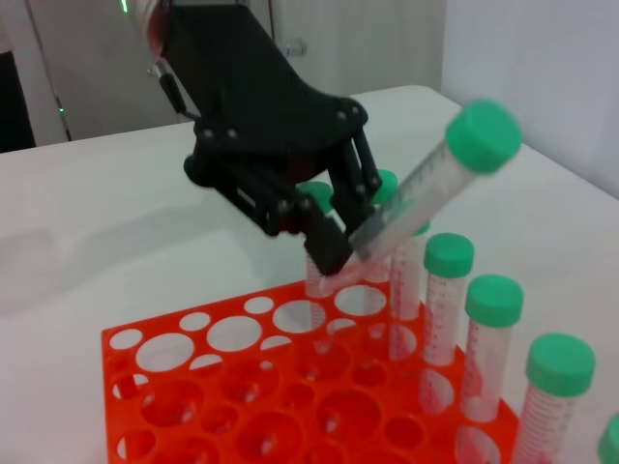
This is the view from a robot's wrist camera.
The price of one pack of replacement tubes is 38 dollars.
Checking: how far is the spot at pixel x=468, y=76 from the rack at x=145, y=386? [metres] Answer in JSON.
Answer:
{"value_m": 0.567}
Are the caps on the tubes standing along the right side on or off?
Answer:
The caps are on.
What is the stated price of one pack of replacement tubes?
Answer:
The stated price of one pack is 38 dollars.
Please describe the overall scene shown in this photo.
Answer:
A black gripper is holding a clear, capped tube at an angle above a red rack with round holes. More tubes with green caps stand along the far and right edges of the rack. The rack rests on a white surface, with pale panels in the background.
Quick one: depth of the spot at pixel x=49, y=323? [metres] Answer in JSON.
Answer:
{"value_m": 0.423}
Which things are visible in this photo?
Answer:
A black gripper, a red rack with round holes, several clear tubes with green caps and a white surface are visible.
